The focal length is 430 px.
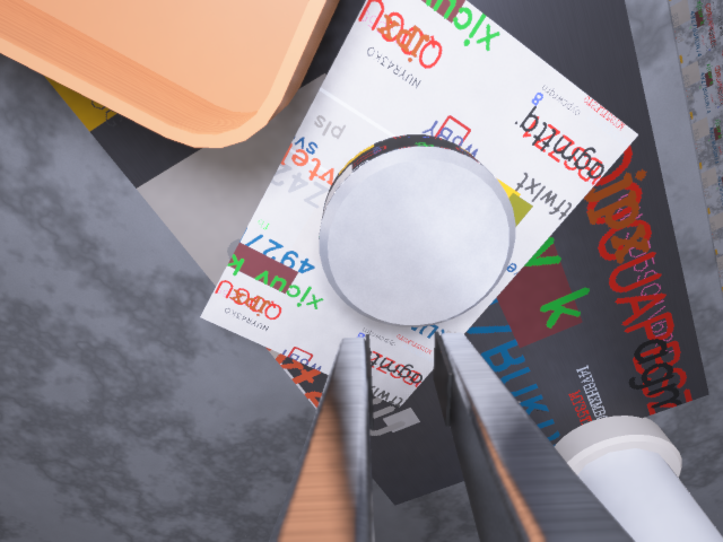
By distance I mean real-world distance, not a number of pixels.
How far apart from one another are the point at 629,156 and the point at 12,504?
50.3cm

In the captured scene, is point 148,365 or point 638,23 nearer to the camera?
point 638,23

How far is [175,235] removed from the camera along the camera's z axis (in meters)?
0.238

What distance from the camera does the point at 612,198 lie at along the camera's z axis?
23.3cm

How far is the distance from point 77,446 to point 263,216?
24.9cm

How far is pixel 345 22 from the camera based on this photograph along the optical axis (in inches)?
7.55

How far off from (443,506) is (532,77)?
32.9 cm

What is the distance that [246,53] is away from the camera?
0.637ft

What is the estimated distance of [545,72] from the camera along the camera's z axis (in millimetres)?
183

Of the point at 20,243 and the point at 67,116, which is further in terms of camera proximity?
the point at 20,243

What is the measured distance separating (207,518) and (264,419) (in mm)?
129

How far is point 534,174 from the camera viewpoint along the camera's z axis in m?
0.204

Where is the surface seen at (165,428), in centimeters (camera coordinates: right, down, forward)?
(-14.2, 11.4, 31.0)

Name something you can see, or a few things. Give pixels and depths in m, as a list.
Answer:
- can (415,232): 0.179 m
- book (401,94): 0.186 m

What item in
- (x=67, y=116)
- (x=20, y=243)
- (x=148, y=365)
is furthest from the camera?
(x=148, y=365)

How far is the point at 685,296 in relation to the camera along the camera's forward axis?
0.263 m

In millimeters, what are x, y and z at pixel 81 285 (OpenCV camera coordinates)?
(-166, 8, 254)

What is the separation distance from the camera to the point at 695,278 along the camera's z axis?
26.0 centimetres
